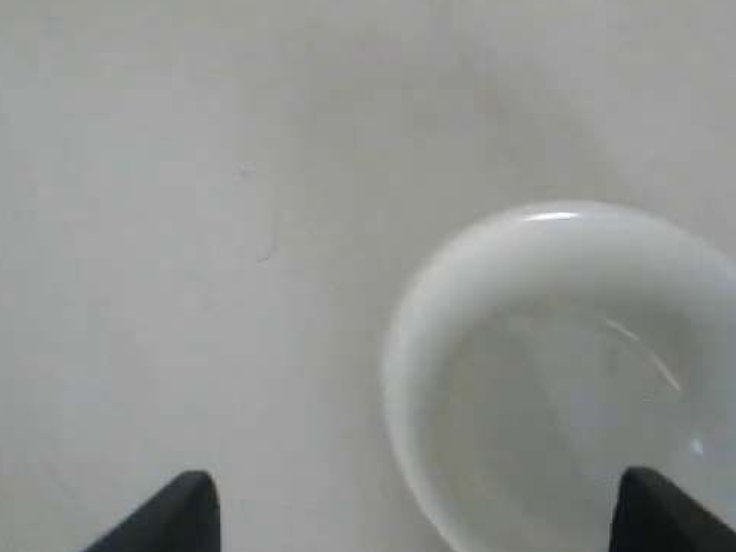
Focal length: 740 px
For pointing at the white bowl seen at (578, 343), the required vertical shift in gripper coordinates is down.
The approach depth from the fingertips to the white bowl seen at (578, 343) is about 158 mm.
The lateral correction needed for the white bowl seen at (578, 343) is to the right.
